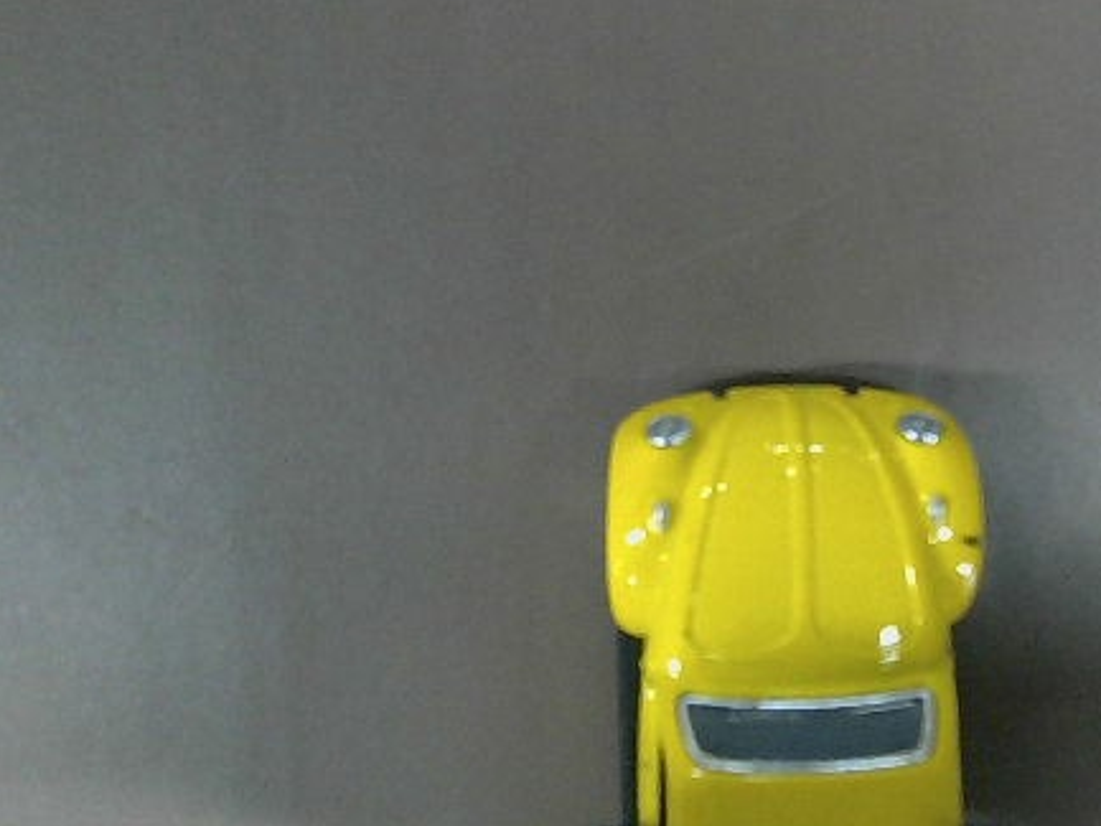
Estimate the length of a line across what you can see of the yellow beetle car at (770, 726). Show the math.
Real size ≈ 3.8 cm
Edges: (636, 726), (957, 726)
Size in the image = 957 - 636 = 321 px
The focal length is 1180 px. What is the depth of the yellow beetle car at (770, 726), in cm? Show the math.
Depth = focal length * real size / size in the image = 1180 * 3.8 / 321 = 14.0 cm
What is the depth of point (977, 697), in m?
0.178
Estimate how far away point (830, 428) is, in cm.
14.5
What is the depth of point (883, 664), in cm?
13.7
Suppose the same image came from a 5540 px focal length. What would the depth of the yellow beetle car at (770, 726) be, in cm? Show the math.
Depth = focal length * real size / size in the image = 5540 * 3.8 / 321 = 65.6 cm
